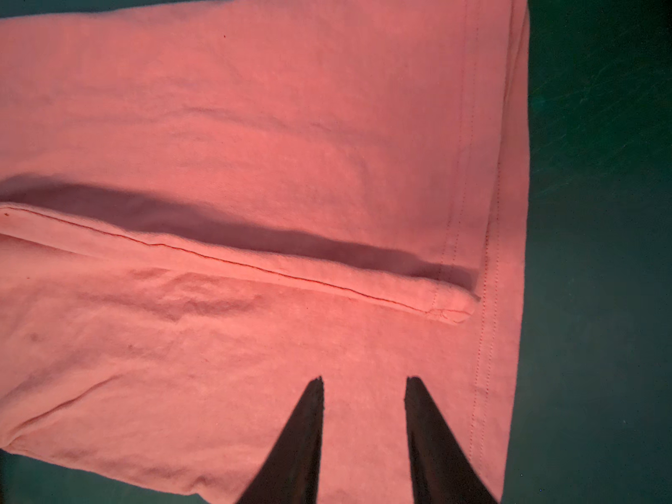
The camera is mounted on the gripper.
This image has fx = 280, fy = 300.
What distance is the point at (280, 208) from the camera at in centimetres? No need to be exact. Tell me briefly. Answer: It's about 18 centimetres away.
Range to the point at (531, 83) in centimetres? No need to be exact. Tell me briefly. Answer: Depth: 14 centimetres.
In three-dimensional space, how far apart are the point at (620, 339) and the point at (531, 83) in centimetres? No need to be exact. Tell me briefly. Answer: Straight line: 14 centimetres.
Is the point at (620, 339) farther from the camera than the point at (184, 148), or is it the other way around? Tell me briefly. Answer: the point at (184, 148)
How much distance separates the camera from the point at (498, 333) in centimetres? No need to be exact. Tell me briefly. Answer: About 16 centimetres from the camera.
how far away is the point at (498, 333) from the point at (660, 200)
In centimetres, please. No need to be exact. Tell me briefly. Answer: That's roughly 10 centimetres.
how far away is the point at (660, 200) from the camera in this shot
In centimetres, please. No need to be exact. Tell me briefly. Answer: Close to 13 centimetres.
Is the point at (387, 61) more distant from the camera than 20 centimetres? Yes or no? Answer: No.
